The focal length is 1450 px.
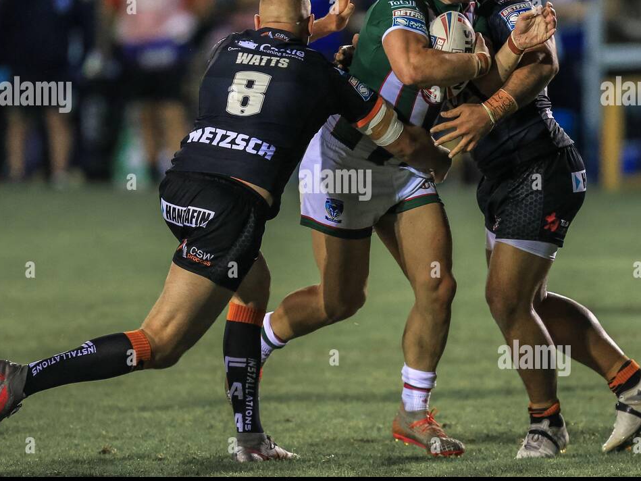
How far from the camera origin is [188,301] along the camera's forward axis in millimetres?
5913

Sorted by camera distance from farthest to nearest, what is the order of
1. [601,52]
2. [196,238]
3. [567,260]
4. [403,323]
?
[601,52] > [567,260] > [403,323] > [196,238]

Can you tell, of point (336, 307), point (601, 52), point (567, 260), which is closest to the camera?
point (336, 307)

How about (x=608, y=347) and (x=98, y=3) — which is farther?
(x=98, y=3)

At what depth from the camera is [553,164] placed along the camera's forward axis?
6547 millimetres

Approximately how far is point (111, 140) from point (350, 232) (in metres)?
13.1

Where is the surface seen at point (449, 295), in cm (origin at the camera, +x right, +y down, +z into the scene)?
(59, 25, 667)

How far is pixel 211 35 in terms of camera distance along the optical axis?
1892cm

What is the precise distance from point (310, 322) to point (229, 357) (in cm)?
79

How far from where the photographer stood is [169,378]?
8282 mm

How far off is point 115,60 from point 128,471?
13.9 meters

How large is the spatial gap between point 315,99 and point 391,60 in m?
0.40

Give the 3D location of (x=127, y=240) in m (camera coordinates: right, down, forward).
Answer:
(-1.87, 0.00, 14.08)

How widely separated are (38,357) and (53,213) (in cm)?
762

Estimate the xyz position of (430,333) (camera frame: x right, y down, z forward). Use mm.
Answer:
(506, 427, 6676)

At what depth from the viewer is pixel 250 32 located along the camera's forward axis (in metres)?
6.40

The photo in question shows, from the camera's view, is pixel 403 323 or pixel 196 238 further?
pixel 403 323

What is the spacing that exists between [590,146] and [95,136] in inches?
261

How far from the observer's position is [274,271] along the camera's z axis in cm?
1225

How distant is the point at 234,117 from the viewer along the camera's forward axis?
6167 millimetres

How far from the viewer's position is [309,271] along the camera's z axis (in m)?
12.1

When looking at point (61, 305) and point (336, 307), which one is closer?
point (336, 307)
